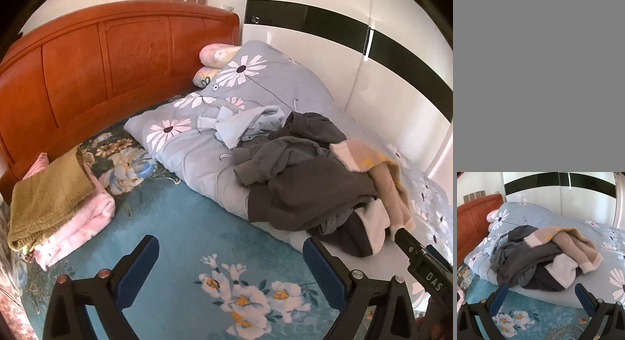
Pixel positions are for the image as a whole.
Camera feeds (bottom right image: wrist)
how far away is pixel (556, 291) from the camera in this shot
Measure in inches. Around 10.5 inches.
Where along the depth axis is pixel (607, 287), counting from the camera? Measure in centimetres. Around 23.1 centimetres.
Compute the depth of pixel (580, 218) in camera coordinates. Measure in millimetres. Around 1138 millimetres.
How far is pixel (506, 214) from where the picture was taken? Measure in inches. Around 27.0 inches.
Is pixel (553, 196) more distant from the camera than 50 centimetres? Yep.
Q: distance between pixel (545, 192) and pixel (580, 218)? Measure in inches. Around 29.1 inches.
